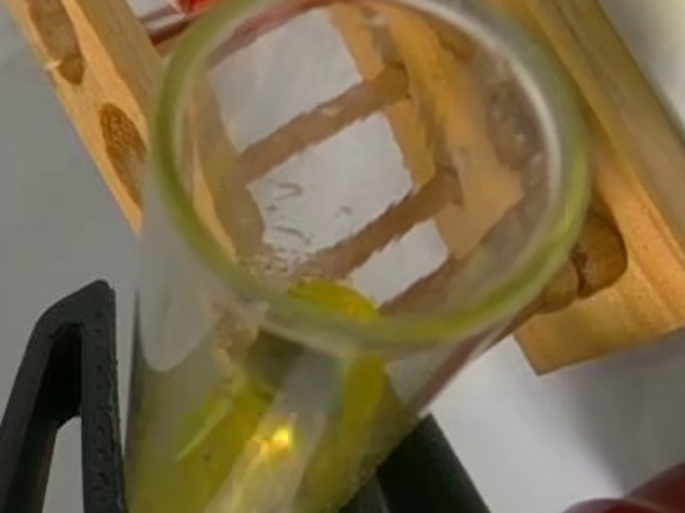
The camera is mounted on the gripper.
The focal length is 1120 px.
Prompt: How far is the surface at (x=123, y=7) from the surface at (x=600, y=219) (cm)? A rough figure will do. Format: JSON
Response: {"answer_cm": 10}

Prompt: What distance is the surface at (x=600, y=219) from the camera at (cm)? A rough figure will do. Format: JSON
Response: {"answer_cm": 22}

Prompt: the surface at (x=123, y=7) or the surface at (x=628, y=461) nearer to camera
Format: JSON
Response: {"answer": "surface at (x=123, y=7)"}

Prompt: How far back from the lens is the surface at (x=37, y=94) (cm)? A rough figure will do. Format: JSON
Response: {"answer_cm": 41}

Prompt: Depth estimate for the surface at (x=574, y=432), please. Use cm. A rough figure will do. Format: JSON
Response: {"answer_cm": 29}

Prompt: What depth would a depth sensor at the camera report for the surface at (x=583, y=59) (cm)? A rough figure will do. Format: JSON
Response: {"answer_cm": 22}

